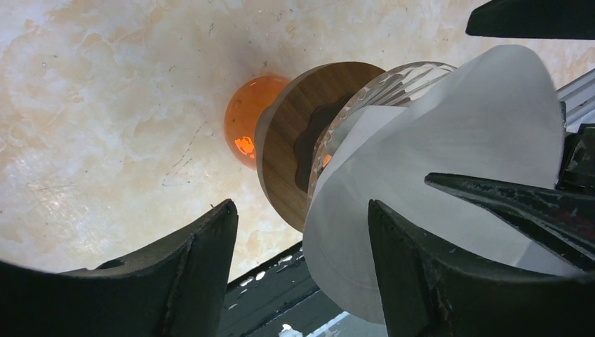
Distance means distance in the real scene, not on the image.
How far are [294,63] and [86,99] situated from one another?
0.17 meters

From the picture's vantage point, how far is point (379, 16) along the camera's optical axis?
0.31 meters

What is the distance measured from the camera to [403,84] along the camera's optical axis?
0.348ft

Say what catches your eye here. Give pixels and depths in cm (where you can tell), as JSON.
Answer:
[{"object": "white paper coffee filter", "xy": [435, 140]}, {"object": "orange cup", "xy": [245, 126], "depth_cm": 27.6}, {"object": "glass dripper", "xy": [372, 91]}]

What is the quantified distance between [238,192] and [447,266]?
24.6 cm

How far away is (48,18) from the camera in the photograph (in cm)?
20.9

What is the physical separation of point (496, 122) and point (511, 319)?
84 millimetres

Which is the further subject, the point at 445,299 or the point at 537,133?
the point at 537,133

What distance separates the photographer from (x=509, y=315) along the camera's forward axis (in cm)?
5.3

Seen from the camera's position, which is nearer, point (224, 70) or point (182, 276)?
point (182, 276)

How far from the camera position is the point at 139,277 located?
60 mm

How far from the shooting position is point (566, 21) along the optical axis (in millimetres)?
124

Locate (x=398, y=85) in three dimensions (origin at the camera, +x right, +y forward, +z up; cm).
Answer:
(3.4, 10.6, 2.9)

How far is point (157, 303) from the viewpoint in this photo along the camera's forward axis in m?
0.07

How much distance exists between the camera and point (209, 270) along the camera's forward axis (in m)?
0.10

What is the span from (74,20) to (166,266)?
0.762 ft

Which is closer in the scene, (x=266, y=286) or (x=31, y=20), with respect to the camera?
(x=31, y=20)

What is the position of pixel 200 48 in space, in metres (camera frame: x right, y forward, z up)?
(-0.085, 0.251, 0.100)
